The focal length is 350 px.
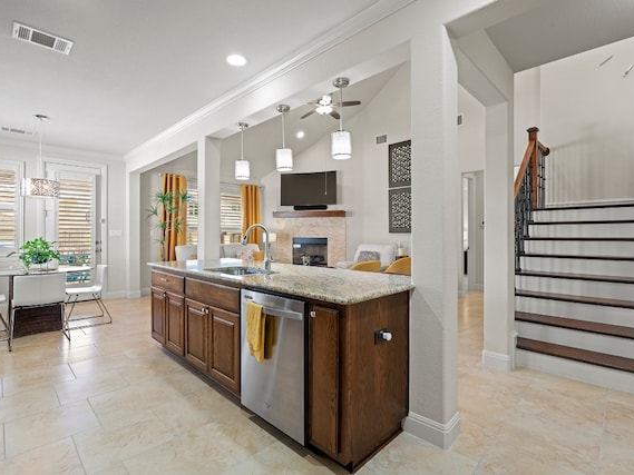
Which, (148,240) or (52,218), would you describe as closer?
(52,218)

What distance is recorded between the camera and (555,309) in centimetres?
343

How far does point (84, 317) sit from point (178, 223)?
2561 mm

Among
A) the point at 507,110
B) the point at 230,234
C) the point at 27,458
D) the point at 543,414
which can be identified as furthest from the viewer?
the point at 230,234

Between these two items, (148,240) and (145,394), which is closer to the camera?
(145,394)

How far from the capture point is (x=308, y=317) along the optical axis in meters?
1.81

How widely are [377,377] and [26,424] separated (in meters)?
2.18

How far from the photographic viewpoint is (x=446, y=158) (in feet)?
6.47

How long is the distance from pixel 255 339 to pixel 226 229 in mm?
6432

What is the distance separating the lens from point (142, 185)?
6725mm

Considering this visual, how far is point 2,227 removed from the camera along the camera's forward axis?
205 inches

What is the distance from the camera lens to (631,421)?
7.22 ft

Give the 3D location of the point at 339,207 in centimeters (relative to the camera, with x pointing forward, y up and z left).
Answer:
(812, 70, -51)

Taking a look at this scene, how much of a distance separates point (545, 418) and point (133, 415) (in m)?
2.65

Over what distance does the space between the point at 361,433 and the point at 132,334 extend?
3363 millimetres

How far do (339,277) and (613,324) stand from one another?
8.53 ft

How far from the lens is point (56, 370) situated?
117 inches

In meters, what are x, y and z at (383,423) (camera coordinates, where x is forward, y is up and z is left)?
(1.90, -1.01, -0.36)

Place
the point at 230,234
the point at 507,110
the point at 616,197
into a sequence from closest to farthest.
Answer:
the point at 507,110 < the point at 616,197 < the point at 230,234

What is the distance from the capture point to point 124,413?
2.26 m

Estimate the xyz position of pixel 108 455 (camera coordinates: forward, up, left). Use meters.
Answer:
(1.83, -1.17, 1.11)

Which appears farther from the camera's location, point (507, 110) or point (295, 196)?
point (295, 196)

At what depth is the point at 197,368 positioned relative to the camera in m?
2.83
